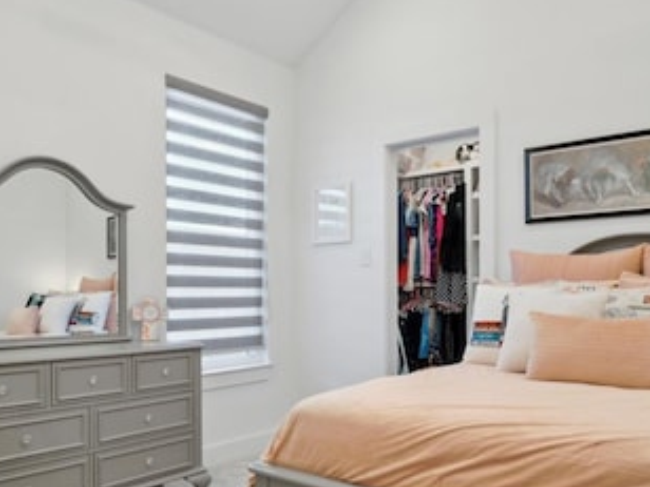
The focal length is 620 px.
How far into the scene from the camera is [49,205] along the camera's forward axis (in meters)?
3.03

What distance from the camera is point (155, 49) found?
368 cm

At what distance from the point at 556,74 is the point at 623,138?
526 mm

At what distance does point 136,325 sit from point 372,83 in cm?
224

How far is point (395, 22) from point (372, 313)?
1.91m

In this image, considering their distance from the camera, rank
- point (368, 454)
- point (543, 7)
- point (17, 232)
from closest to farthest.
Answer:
point (368, 454)
point (17, 232)
point (543, 7)

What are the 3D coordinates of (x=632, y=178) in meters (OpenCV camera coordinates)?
(1.56, -0.32, 3.31)

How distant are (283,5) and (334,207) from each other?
1.35m

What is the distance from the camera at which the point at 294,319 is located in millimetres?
4480

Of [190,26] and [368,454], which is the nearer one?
[368,454]

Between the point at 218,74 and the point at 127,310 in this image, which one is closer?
the point at 127,310

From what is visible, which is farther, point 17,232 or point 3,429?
point 17,232

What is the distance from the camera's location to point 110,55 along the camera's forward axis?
345 centimetres

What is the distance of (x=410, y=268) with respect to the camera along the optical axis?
4649 mm

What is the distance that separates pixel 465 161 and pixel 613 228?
1.59 metres

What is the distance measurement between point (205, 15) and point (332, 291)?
1.95 m

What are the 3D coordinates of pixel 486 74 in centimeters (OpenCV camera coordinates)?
(94, -98, 382)

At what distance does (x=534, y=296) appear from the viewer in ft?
9.07

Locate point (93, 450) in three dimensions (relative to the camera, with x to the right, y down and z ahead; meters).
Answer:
(-1.06, 0.95, 2.68)

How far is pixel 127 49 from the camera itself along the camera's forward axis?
139 inches

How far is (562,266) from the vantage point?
3.22 meters

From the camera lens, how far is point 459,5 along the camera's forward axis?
156 inches

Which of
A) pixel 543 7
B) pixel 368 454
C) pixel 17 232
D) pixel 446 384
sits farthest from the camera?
pixel 543 7
